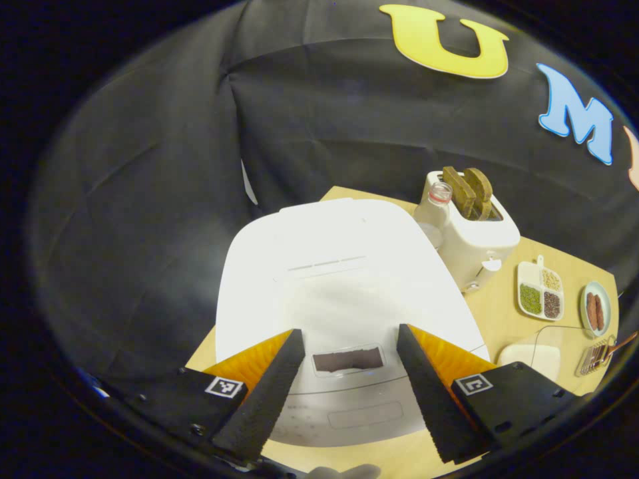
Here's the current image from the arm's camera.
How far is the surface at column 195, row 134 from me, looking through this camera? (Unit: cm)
51.8 centimetres
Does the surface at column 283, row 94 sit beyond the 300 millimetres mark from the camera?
yes
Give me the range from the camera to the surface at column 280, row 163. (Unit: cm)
70.8 centimetres
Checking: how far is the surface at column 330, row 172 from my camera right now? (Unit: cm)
66.7 centimetres
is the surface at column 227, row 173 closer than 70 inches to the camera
yes
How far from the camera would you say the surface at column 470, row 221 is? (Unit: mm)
284 millimetres
